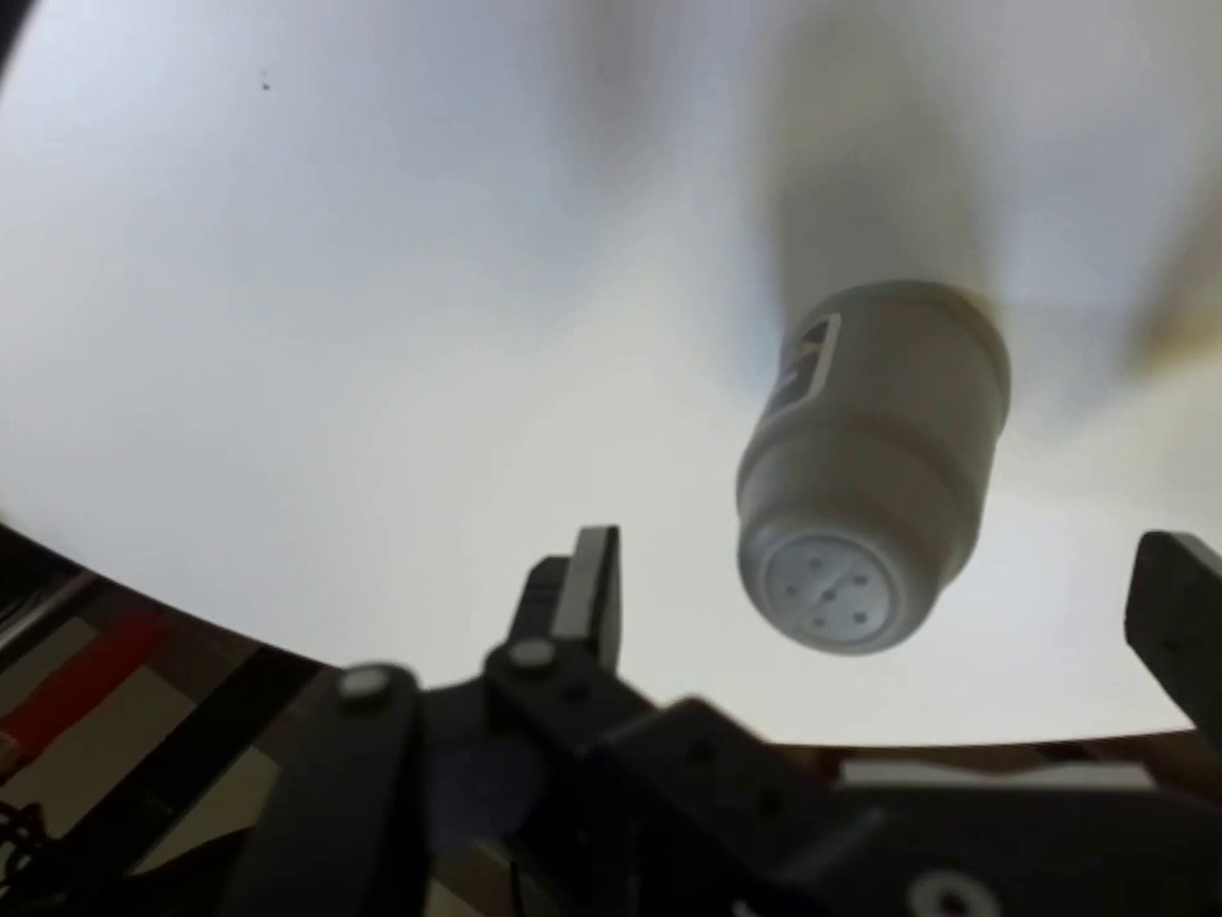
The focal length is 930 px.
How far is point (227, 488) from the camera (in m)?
0.284
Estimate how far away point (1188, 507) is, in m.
0.202
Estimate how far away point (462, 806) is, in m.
0.113
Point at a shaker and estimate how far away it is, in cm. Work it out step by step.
Pixel: (886, 408)
Edges: (752, 436), (986, 493)
Span in the image = sqrt((986 - 752)^2 + (493 - 436)^2) = 241 px
Real span: about 3.9 cm
Depth = focal length * real span / span in the image = 930 * 3.9 / 241 = 15.0 cm
